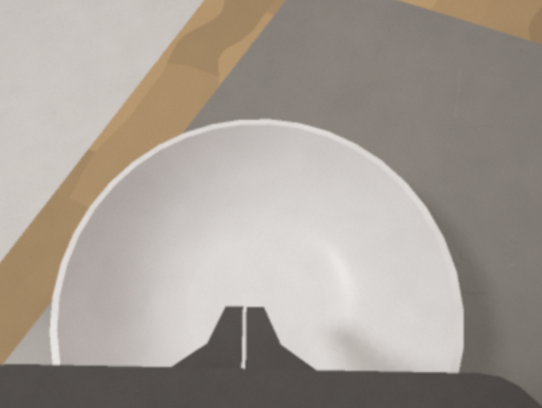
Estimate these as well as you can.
Taking depth into account, the bowl near 259,246 and pixel 277,215 are 2.0 centimeters apart.
The z-distance from the camera to the bowl near 259,246 is 21.3 centimeters.
Of pixel 179,36 and pixel 133,286, the lower depth value goes to pixel 133,286.
The depth at pixel 156,256 is 20.2 centimeters.
Pixel 396,140 appears at a camera distance of 24.5 centimeters.
The camera sees pixel 410,142 at a depth of 24.4 centimeters.
From the viewpoint of this photo, pixel 485,282 is 20.6 centimeters away.
